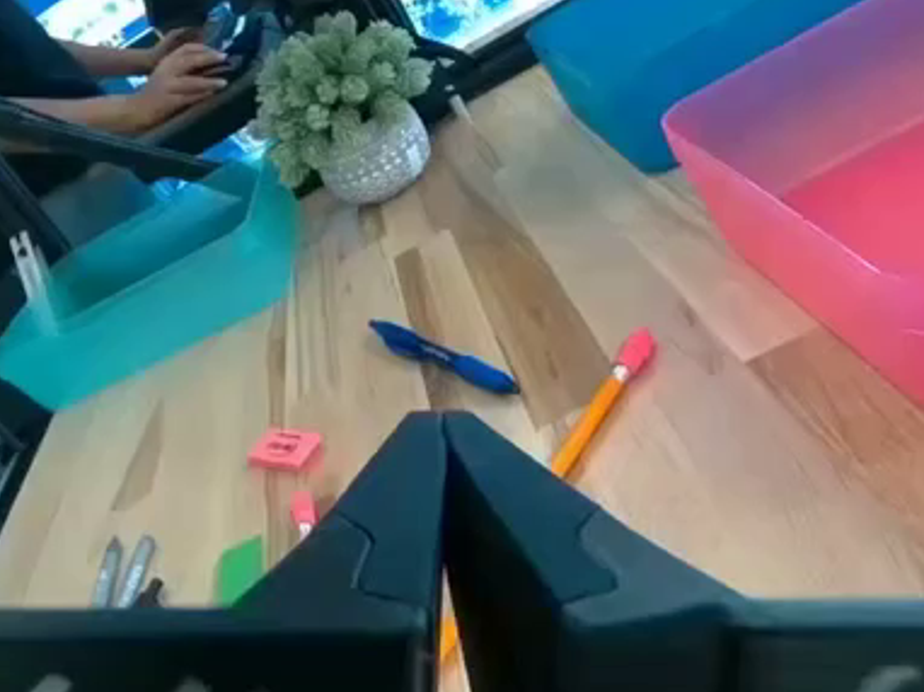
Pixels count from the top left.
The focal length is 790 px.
**Please give the horizontal and the vertical move that line up the jaws with the green eraser. [cm] No need to be exact. Tell me briefly.**
7 cm left and 19 cm down, roughly.

**sideways offset the pencil vs gripper
[cm] No need to be exact. Tell me briefly.**
Roughly 10 cm right for the pencil.

**Robot, how far forward along the gripper's axis is the pencil from your fingertips (cm)? No need to be exact. Tell me briefly.**
22 cm.

